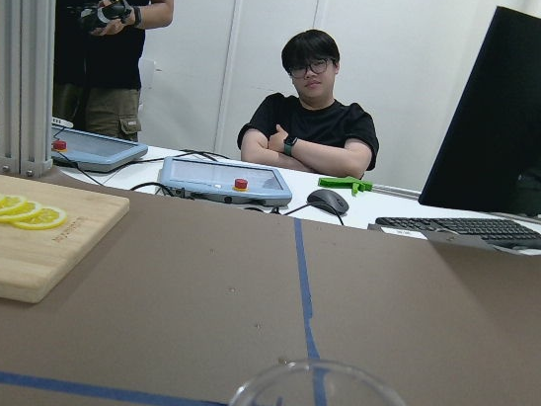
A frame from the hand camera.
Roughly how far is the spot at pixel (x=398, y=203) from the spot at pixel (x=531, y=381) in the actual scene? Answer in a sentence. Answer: The real-world distance between the spot at pixel (x=398, y=203) and the spot at pixel (x=531, y=381) is approximately 84.1 cm.
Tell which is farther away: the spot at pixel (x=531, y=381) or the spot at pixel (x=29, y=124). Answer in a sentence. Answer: Between the spot at pixel (x=531, y=381) and the spot at pixel (x=29, y=124), the object deeper in the scene is the spot at pixel (x=29, y=124).
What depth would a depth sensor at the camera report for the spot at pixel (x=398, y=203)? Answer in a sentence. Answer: In this image, the depth of the spot at pixel (x=398, y=203) is roughly 122.8 cm.
